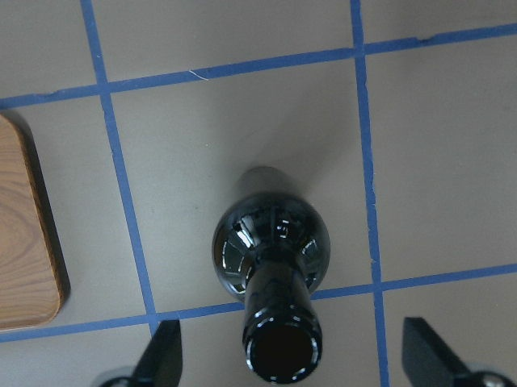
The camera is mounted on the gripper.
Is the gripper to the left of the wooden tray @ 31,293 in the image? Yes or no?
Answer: no
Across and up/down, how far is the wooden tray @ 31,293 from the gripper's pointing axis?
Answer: 25.5 cm to the left, 7.2 cm down
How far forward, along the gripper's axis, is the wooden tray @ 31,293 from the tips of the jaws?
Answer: 22.2 cm
